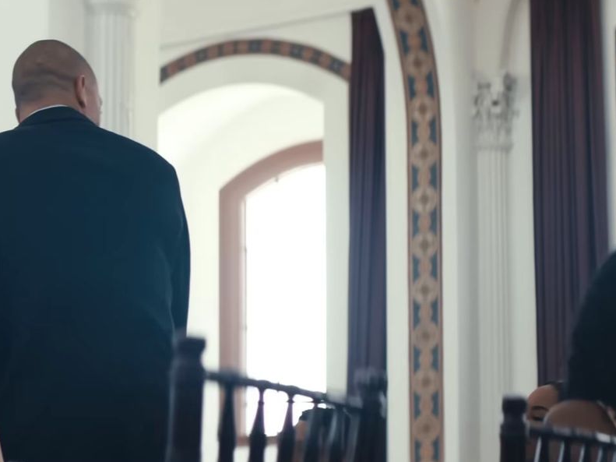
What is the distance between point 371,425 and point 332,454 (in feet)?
0.20

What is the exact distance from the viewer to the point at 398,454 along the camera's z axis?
922 centimetres

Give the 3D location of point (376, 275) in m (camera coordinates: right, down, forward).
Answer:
(0.40, 0.26, 9.76)

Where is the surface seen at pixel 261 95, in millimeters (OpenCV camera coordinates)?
(-324, -940, 11552)

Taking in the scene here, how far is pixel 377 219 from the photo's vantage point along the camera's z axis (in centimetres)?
977

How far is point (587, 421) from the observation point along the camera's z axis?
265cm

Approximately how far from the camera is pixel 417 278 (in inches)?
361

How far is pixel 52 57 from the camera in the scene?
317 cm

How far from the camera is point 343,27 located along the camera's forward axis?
1011 centimetres

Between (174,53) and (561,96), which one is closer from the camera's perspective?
(561,96)

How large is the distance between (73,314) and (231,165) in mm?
9149

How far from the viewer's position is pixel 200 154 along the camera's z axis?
12038mm

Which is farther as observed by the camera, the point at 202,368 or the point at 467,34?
the point at 467,34

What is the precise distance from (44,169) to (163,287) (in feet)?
1.00

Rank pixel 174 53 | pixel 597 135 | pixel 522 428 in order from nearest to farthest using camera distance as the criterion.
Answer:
pixel 522 428 → pixel 597 135 → pixel 174 53

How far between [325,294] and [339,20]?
1737 mm

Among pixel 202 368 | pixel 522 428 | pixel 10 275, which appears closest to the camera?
pixel 202 368

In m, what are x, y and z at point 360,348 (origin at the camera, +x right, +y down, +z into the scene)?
(0.31, 0.69, 9.78)

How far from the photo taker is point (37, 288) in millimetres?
2887

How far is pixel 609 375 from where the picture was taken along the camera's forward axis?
104 inches

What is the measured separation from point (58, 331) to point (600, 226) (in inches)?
248

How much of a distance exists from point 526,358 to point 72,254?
6334 mm
